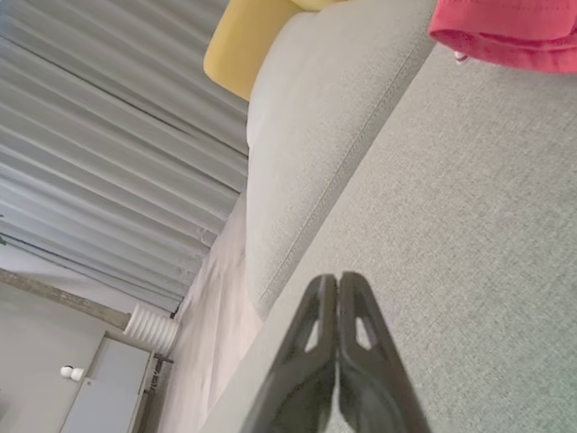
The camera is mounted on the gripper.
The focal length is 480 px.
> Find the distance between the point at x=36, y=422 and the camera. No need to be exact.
Looks like 2.8 m.
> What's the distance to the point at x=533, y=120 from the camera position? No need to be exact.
It's about 0.2 m away.
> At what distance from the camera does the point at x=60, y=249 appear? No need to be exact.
Roughly 4.2 m.
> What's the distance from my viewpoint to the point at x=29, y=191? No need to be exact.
About 4.0 m from the camera.
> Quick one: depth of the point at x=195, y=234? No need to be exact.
4.2 m from the camera.
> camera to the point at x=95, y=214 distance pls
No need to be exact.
The point at x=95, y=214 sits about 4.1 m away.
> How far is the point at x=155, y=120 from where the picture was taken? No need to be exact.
Roughly 3.8 m from the viewpoint.
